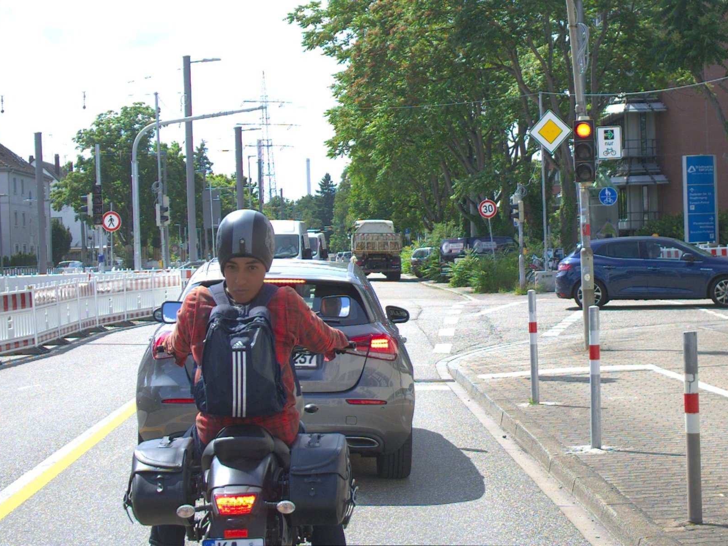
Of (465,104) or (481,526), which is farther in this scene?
(465,104)

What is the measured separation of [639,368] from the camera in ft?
57.1

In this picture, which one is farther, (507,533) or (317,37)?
(317,37)

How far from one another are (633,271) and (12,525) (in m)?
23.6

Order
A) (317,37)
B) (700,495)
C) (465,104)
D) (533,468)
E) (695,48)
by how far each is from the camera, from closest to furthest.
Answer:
(700,495) → (533,468) → (695,48) → (465,104) → (317,37)

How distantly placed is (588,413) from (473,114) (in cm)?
6200

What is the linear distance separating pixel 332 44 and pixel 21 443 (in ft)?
197

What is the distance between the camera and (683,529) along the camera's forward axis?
7.78 metres

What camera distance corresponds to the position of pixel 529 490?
9841 millimetres

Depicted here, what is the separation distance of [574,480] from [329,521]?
4754mm

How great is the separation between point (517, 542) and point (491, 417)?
630 cm

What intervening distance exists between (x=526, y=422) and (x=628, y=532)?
495 cm

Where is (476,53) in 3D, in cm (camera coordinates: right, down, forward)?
(377, -736, 5246)

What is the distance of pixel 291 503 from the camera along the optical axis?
5.72 m

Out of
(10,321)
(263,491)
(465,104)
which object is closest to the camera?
(263,491)

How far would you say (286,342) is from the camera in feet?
20.2

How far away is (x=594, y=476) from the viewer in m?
9.77

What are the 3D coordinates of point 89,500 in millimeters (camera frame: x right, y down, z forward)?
(-1656, 1364, 9446)

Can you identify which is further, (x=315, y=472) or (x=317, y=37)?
(x=317, y=37)

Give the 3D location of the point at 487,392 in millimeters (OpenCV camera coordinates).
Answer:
(1287, 1234, 16181)

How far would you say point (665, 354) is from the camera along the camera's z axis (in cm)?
1938

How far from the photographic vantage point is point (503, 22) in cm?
5017

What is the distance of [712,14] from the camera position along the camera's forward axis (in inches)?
1934
